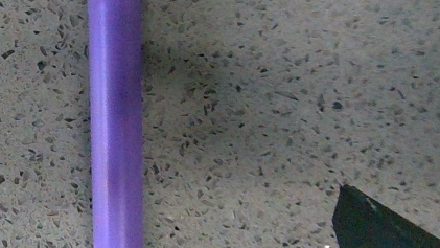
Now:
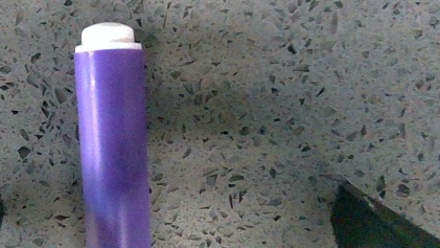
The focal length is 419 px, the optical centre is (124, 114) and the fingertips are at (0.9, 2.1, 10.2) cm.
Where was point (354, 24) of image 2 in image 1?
out of view
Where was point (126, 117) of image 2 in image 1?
[128, 33]
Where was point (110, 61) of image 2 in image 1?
out of view
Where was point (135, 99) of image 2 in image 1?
[134, 17]
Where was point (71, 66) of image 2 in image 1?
out of view
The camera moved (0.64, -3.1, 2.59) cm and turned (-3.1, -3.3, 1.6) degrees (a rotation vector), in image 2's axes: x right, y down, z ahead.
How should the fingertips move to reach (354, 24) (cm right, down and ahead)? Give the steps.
In image 1: out of view, so can't triangulate
Depth by eye ≈ 10.0 cm
Right of the camera = (x − centre x) × depth ÷ focal length = (354 − 124) × 10.0 ÷ 419 = 5.5 cm
Down from the camera = (y − centre y) × depth ÷ focal length = (24 − 114) × 10.0 ÷ 419 = -2.1 cm
From the fingertips = (right, down, depth) − fingertips = (5.5, -2.1, 10.0) − (0.9, 2.1, 10.2) = (4.6, -4.2, -0.2) cm
Between the fingers? no
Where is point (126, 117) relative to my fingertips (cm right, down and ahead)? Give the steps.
In image 1: (128, 33)
Lens distortion: small
Without the rotation = (128, 33) rotated by (3.1, 3.3, -1.6) degrees = (150, 9)
Disparity in y = 9 − 117 = -108 px
Pixels from centre = 9 − 114 = -105 px
Depth = (focal length × move down − pixels from centre × move ahead) ÷ disparity = (419 × (-3.1) − (-105) × 2.59) ÷ (-108) = (-1298.9 − (-271.95)) ÷ (-108) = -1026.95 ÷ (-108) = 9.5 cm
Right of the camera = (x − centre x) × depth ÷ focal length = (126 − 124) × 9.5 ÷ 419 = 0.0 cm
Down from the camera = (y − centre y) × depth ÷ focal length = (117 − 114) × 9.5 ÷ 419 = 0.1 cm
From the fingertips = (right, down, depth) − fingertips = (0.0, 0.1, 9.5) − (0.9, 2.1, 10.2) = (-0.9, -2.0, -0.7) cm
Between the fingers? no
